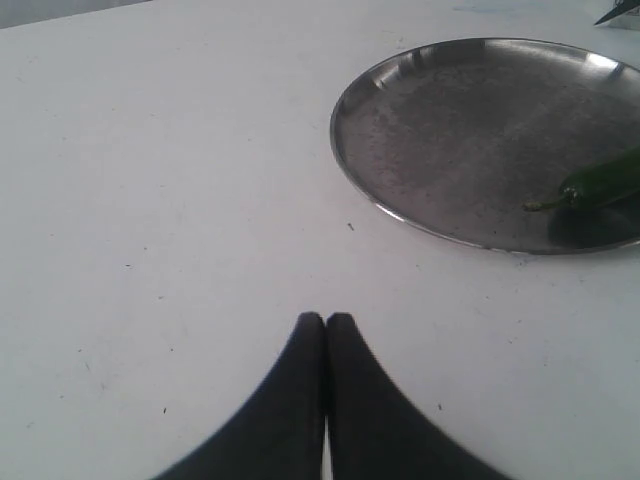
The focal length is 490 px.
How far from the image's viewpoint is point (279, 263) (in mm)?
286

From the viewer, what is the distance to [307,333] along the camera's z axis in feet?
0.34

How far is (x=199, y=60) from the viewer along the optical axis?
502 mm

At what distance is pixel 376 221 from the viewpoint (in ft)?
1.01

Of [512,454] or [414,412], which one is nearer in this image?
[414,412]

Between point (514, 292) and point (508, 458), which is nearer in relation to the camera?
point (508, 458)

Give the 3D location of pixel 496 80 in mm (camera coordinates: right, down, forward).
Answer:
(148, -114, 412)

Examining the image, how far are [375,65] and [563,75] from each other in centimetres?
15.4

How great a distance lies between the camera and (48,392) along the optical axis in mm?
236

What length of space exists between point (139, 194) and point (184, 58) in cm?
22.1

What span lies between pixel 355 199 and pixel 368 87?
0.13 meters

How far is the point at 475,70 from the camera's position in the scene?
1.392 feet

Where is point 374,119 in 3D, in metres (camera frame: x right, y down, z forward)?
(0.044, -0.077, 0.388)

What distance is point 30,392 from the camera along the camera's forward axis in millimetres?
237

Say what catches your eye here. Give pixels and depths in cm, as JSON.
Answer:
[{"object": "tabletop", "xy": [151, 200], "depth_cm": 33.9}]

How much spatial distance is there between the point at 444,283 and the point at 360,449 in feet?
0.69

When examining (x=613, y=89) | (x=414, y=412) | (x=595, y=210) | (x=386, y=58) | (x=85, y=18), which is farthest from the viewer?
(x=85, y=18)

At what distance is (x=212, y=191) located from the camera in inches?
13.44
